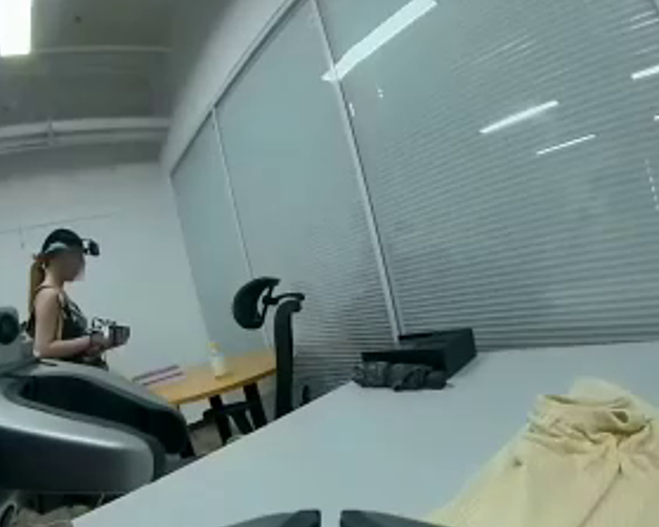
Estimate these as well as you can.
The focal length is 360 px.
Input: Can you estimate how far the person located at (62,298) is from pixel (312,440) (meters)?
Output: About 1.5m.
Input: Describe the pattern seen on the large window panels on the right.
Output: The panels show many thin, closely spaced horizontal lines, like closed blinds.
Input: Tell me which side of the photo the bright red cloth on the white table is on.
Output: The cloth on the table is pale yellow, not bright red, and it is on the right side.
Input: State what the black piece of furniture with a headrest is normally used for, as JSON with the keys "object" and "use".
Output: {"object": "office chair", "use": "sitting on, usually at a desk or table"}
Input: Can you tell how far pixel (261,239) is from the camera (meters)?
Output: About 2.0m.
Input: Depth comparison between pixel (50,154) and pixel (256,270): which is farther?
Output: Pixel (50,154).
